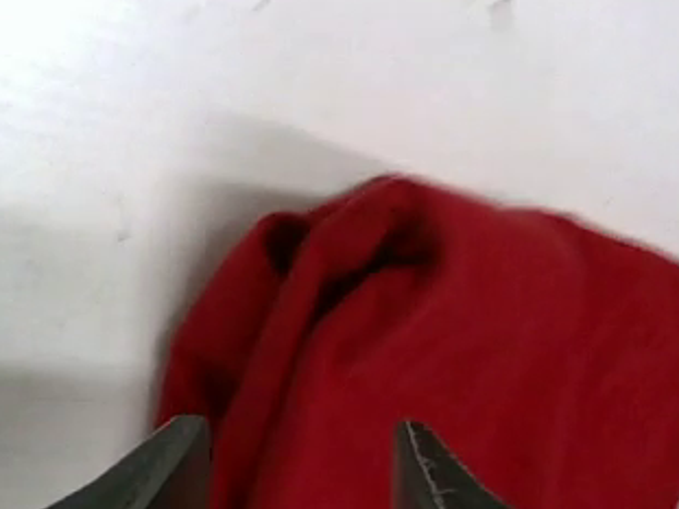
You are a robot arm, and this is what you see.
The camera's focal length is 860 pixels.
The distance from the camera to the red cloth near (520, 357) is twenty-nine centimetres.
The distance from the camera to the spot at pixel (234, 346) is twenty-two centimetres.
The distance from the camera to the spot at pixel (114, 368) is twenty-one centimetres.
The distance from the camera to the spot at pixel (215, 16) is twenty-one centimetres.
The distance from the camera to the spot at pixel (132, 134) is twenty centimetres.
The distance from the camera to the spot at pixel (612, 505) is thirty-six centimetres.
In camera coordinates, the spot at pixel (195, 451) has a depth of thirteen centimetres.
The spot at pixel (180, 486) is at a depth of twelve centimetres.
